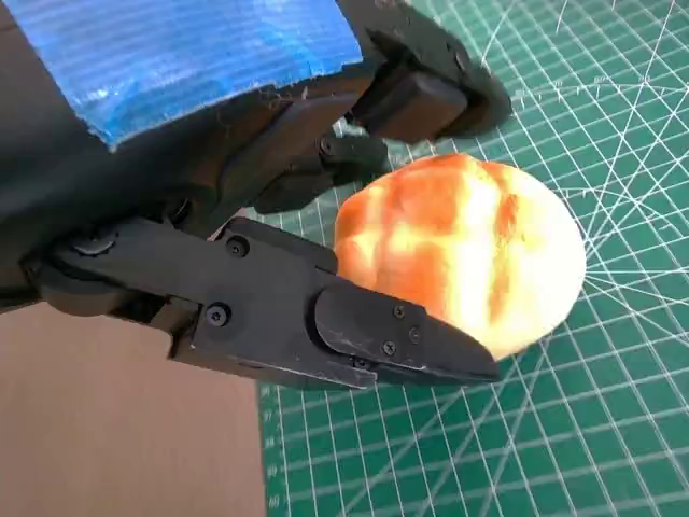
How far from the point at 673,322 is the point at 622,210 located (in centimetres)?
4.0

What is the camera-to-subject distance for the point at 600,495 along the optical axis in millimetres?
113

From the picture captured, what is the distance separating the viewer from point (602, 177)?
150 millimetres

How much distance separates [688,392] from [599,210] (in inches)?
2.43

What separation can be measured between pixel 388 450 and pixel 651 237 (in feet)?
0.360

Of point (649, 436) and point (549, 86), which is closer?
point (649, 436)

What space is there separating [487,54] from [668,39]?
0.068 metres

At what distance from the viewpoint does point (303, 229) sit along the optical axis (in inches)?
7.49

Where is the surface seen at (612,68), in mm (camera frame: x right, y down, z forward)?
(107, -77, 166)

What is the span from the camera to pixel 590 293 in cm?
13.5

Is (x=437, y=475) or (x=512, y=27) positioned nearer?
(x=437, y=475)

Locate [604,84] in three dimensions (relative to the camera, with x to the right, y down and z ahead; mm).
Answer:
(103, -69, 164)

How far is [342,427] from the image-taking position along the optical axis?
14.5cm

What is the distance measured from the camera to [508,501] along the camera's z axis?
0.392 feet

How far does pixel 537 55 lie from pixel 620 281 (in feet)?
0.354

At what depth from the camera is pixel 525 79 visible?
7.06 inches

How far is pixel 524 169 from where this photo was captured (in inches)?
6.37

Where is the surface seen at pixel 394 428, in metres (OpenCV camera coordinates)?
(0.017, 0.055, 0.139)

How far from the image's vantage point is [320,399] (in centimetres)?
15.3

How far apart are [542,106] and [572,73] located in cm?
1.9

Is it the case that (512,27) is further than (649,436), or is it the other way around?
(512,27)
